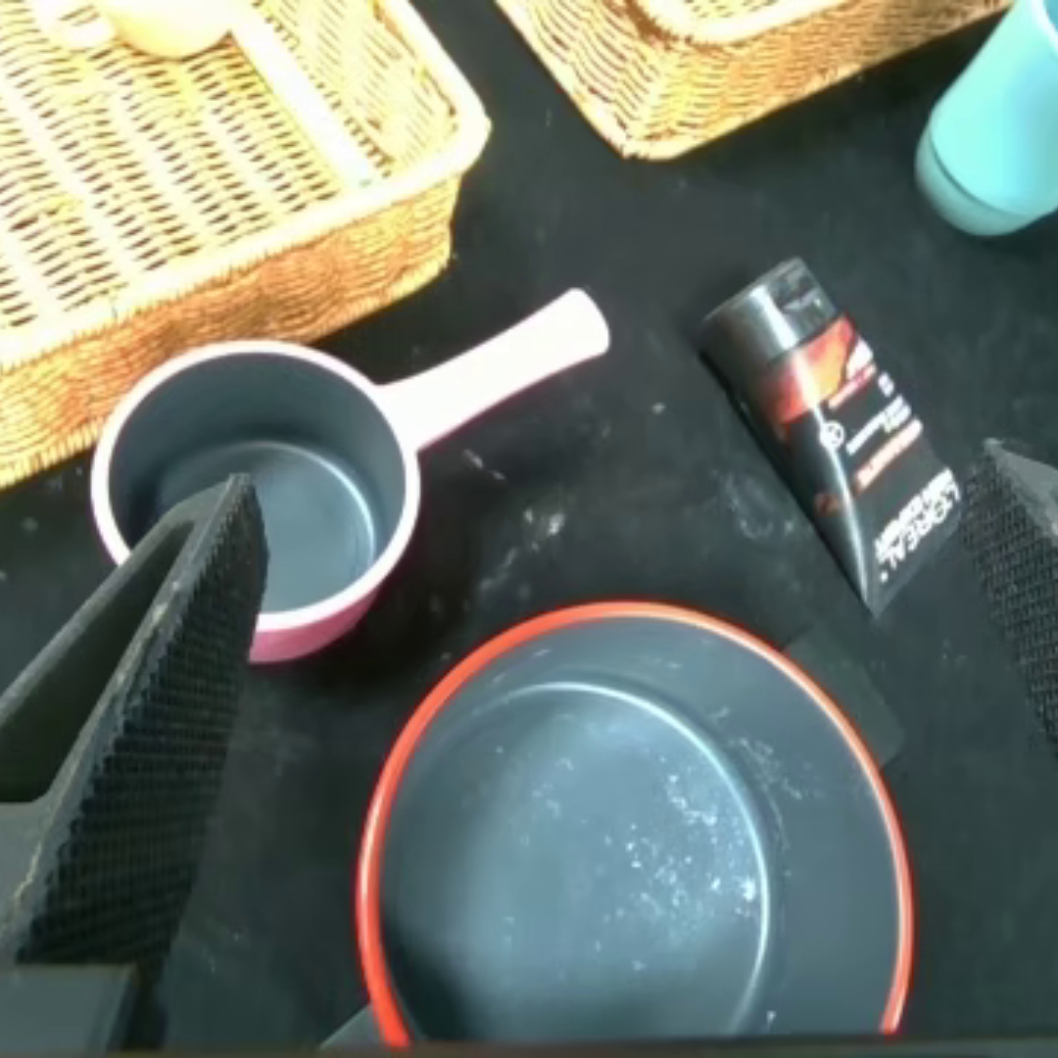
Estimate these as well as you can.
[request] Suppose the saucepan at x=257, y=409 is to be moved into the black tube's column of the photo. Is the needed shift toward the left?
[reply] no
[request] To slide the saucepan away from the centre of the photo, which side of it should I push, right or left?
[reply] right
